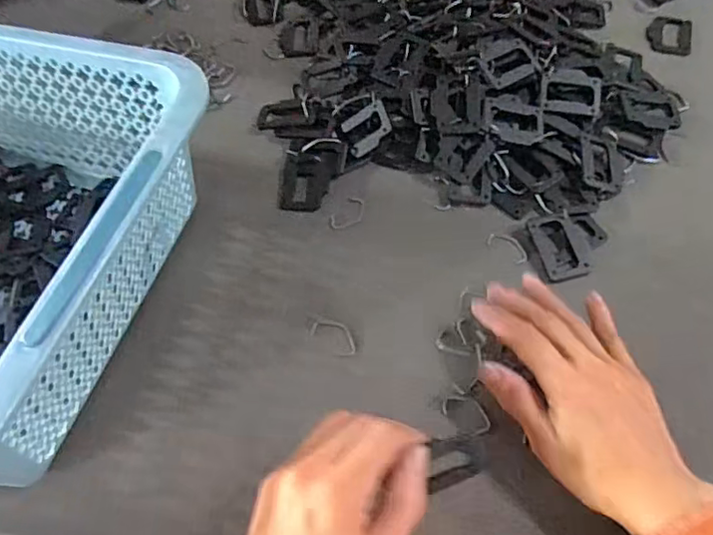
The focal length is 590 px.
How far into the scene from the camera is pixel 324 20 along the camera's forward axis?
0.591m

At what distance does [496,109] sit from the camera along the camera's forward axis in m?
0.470

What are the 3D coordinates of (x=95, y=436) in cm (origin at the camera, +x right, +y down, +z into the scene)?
(-16.5, 10.7, 37.0)

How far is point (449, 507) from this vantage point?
34.2 cm

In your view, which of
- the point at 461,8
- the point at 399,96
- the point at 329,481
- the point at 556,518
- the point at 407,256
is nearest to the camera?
the point at 329,481

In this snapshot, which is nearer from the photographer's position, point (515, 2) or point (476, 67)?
point (476, 67)

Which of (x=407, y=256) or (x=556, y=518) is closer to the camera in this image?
(x=556, y=518)

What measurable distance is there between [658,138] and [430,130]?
0.192 metres

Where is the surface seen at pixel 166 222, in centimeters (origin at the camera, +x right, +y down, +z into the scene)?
(-13.7, -3.3, 42.2)

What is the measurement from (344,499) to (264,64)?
44.0 cm

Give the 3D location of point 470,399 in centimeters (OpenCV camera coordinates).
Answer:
(7.2, 8.4, 37.3)

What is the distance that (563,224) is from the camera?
1.432 feet

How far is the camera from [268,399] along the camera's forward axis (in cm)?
37.7

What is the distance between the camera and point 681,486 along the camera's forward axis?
297 millimetres

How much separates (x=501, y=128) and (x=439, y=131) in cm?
4.9

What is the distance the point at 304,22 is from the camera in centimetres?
59.4

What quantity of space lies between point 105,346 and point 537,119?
36.7 centimetres

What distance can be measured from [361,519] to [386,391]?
116mm

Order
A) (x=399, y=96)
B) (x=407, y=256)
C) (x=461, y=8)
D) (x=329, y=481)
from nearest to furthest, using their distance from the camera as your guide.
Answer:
(x=329, y=481), (x=407, y=256), (x=399, y=96), (x=461, y=8)

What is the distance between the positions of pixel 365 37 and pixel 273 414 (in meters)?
0.363

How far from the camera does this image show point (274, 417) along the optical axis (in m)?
0.368

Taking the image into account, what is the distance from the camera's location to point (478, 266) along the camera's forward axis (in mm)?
431

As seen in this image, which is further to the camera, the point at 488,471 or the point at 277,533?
the point at 488,471
